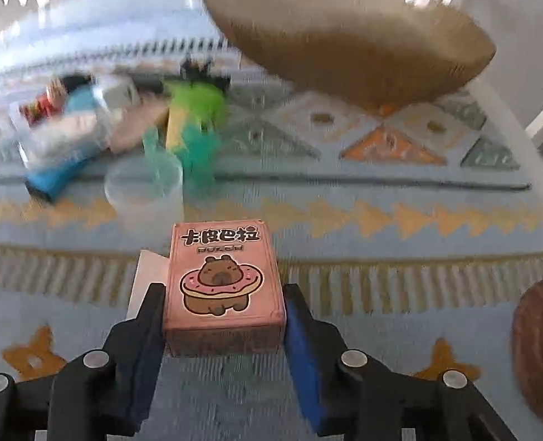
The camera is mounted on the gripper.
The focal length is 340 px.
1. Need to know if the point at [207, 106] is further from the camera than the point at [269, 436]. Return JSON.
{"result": true}
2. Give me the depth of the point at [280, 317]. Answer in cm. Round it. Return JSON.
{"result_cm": 10}
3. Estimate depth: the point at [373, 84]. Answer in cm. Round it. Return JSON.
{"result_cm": 20}
